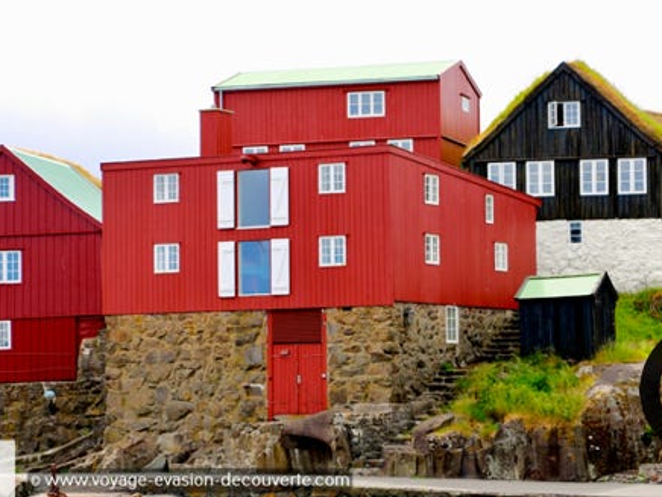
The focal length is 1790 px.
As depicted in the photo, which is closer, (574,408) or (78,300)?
(574,408)

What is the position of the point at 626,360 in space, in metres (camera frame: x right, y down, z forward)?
(7.72, 2.94, 46.76)

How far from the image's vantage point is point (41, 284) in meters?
55.3

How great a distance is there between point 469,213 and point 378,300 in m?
5.97

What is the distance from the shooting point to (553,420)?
4337 centimetres

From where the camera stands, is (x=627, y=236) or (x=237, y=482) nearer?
(x=237, y=482)

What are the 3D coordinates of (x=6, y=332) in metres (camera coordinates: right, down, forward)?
(-9.91, 2.55, 55.21)

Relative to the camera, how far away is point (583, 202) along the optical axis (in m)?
56.9

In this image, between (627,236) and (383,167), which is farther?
(627,236)

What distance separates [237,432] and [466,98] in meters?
21.0

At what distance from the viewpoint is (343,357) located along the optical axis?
4646 centimetres

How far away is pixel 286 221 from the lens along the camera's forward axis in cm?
4761

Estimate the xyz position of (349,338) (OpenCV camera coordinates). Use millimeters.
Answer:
(493, 2322, 46543)

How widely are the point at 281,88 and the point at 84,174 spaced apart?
24.0 feet

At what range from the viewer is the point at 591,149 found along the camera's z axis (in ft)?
187

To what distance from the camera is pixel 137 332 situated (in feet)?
161

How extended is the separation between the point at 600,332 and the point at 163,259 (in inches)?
477

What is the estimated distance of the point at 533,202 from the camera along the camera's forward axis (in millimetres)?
56395

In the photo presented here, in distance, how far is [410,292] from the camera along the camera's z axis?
47.0 meters

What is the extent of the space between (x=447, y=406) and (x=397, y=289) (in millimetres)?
3339

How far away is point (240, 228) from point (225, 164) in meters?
1.78
